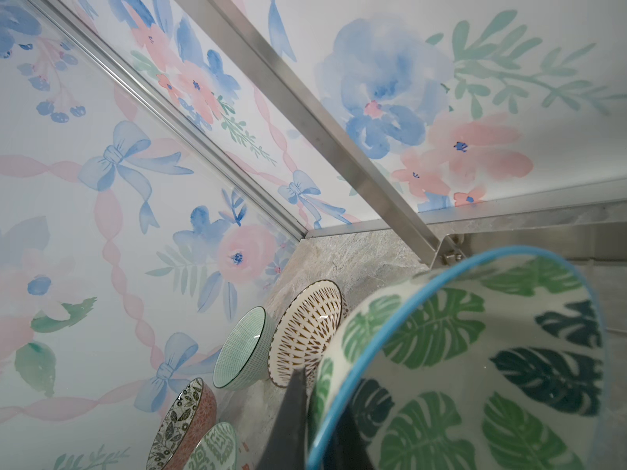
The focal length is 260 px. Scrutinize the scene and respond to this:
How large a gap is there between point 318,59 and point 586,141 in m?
0.252

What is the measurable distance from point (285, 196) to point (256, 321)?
0.277m

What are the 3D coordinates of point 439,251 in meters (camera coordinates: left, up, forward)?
(-0.091, -0.011, 0.191)

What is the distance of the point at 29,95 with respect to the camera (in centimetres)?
45.3

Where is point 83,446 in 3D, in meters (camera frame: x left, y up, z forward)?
(0.401, -0.347, 0.461)

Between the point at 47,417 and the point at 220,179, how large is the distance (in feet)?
1.612

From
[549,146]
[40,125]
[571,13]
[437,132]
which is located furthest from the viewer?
[40,125]

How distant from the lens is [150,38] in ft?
1.363

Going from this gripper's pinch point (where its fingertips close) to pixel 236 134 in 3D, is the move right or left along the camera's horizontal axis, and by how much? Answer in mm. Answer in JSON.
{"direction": "left", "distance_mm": 146}

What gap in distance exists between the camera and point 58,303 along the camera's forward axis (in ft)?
1.489

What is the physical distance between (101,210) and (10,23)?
319 millimetres

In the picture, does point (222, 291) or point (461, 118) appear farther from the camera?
point (222, 291)

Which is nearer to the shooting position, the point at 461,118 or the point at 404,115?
the point at 461,118

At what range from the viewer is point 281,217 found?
2.132 ft

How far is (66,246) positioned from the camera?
464mm

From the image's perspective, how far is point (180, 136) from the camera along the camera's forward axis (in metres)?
0.561

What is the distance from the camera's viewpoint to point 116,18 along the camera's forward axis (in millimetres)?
421

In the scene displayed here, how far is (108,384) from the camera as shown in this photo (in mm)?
484

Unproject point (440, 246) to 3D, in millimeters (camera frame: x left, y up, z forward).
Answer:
(-92, -8, 191)

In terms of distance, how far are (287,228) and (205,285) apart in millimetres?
222

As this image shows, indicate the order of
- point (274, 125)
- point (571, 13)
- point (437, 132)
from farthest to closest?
1. point (274, 125)
2. point (437, 132)
3. point (571, 13)

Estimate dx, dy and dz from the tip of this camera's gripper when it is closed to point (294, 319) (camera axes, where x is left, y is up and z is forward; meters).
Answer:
(0.024, -0.049, 0.236)

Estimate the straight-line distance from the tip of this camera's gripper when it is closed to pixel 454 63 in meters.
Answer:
0.252

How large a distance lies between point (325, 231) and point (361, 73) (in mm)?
350

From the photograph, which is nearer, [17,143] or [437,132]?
[437,132]

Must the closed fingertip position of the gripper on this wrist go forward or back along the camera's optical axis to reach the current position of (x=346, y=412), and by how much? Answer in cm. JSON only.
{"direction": "back", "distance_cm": 2.4}

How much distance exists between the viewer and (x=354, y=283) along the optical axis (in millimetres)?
362
